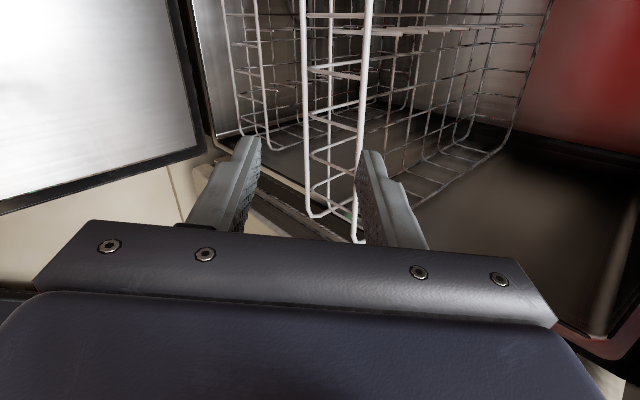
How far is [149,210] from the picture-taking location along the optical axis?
30.04 inches

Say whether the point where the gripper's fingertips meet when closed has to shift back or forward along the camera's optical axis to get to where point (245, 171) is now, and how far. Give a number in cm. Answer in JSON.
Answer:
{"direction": "back", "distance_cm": 3.7}

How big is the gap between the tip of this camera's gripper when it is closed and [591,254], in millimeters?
381

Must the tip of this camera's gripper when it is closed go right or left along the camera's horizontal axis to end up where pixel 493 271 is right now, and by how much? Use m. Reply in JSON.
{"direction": "right", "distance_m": 0.050}

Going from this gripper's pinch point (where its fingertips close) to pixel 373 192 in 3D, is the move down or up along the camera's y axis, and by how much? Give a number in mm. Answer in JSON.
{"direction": "down", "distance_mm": 18}

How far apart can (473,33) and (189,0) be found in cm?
59.7

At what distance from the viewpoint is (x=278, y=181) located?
21.64 inches

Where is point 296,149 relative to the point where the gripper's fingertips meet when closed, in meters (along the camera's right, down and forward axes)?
(-0.043, -0.082, 0.468)

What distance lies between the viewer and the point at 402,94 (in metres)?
0.875

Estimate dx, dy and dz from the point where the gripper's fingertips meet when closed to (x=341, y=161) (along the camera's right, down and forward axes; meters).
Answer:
(0.046, -0.051, 0.416)

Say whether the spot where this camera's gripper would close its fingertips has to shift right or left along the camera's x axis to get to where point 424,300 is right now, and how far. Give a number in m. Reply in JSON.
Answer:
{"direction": "right", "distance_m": 0.028}

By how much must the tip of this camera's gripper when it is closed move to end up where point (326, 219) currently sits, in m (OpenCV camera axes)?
(0.017, 0.057, 0.397)

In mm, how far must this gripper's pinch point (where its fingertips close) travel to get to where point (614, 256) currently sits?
398

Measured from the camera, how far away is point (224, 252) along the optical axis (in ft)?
0.234

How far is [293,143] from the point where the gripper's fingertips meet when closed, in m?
0.477

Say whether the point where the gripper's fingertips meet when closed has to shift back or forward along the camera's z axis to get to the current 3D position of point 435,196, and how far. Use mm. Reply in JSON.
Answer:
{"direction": "forward", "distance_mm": 305}

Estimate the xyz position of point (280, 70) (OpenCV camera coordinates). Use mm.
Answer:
(-93, -305, 725)

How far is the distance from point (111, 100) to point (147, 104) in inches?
2.13

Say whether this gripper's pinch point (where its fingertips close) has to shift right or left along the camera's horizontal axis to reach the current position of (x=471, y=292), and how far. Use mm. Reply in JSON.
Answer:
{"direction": "right", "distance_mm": 41}

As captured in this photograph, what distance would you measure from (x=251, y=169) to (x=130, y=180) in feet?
2.315
